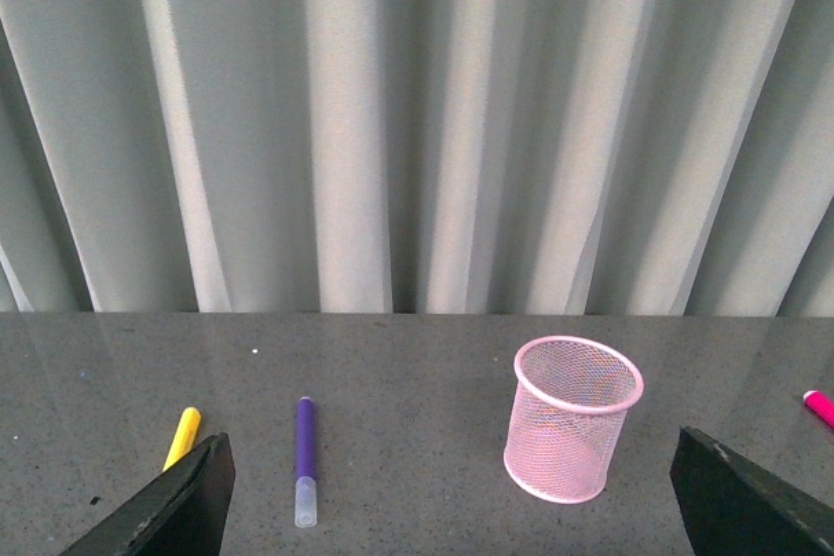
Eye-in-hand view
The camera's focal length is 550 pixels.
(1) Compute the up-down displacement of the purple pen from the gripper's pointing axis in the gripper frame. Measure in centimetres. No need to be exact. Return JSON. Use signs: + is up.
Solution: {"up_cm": -23}
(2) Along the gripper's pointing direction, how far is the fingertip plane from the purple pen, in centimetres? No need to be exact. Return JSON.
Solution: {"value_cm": 24}
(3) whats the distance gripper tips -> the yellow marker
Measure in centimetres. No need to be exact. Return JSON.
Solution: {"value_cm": 40}
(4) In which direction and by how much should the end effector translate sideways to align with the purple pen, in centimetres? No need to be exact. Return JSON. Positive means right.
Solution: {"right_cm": -8}
